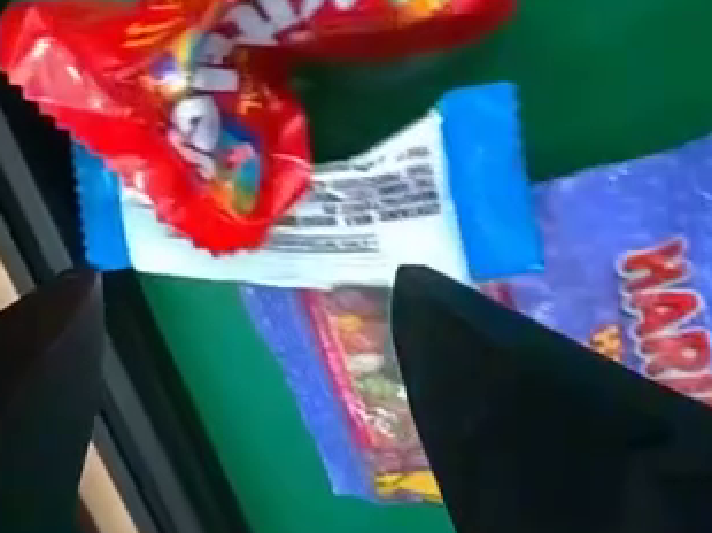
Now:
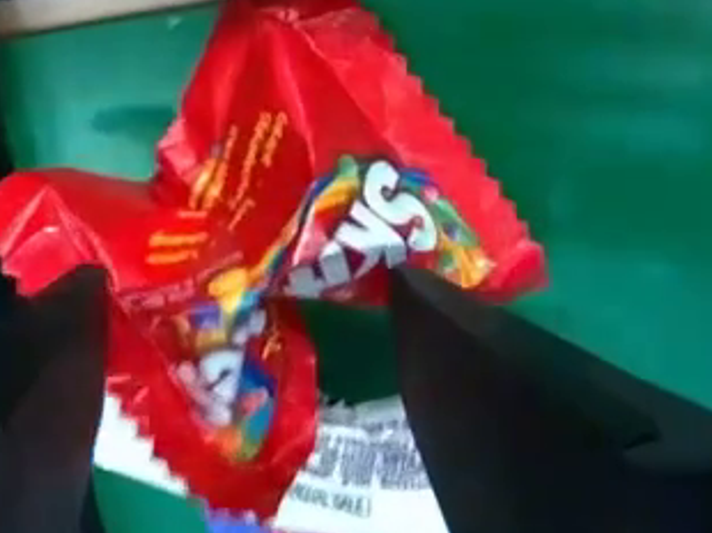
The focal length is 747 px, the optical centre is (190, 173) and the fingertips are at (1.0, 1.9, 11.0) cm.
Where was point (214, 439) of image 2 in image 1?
[210, 195]
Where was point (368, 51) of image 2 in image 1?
out of view
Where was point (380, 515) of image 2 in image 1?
[387, 246]
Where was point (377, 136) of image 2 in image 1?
out of view
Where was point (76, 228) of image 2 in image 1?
[62, 32]
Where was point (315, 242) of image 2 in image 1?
out of view
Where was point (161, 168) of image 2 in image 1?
out of view
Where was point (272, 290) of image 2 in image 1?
[230, 45]
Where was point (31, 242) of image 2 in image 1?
[29, 55]
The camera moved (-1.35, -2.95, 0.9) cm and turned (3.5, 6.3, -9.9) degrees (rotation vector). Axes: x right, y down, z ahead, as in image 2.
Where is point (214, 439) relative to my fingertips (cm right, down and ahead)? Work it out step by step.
In image 1: (210, 195)
Lens distortion: small
With the camera's turn undone = (210, 195) rotated by (-3.5, -6.3, 9.9) degrees = (120, 237)
Parallax in y = 237 - 439 = -202 px
Pixels from centre = 237 - 173 = 64 px
Depth = (focal length * move down - pixels from centre * move ahead) / parallax = (747 * (-2.95) - 64 * 0.9) / (-202) = (-2203.65 - 57.6) / (-202) = -2261.25 / (-202) = 11.2 cm
Right of the camera = (x - centre x) * depth / focal length = (214 - 190) * 11.2 / 747 = 0.4 cm
Down from the camera = (y - centre y) * depth / focal length = (439 - 173) * 11.2 / 747 = 4.0 cm
From the fingertips = (right, down, depth) - fingertips = (0.4, 4.0, 11.2) - (1.0, 1.9, 11.0) = (-0.6, 2.1, 0.2) cm
Would closing now pinch that exact spot? no
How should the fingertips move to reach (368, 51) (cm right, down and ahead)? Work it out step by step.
In image 1: out of view, so can't triangulate
Depth by eye: about 11.1 cm
Right of the camera = (x - centre x) * depth / focal length = (368 - 190) * 11.1 / 747 = 2.6 cm
Down from the camera = (y - centre y) * depth / focal length = (51 - 173) * 11.1 / 747 = -1.8 cm
From the fingertips = (right, down, depth) - fingertips = (2.6, -1.8, 11.1) - (1.0, 1.9, 11.0) = (1.6, -3.7, 0.1) cm
Would closing now pinch that exact spot? no
